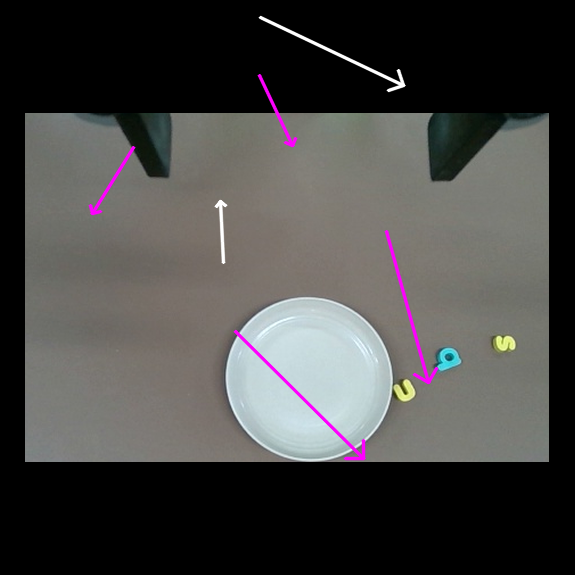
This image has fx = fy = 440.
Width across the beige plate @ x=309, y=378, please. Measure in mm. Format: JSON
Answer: {"answer_mm": 201}
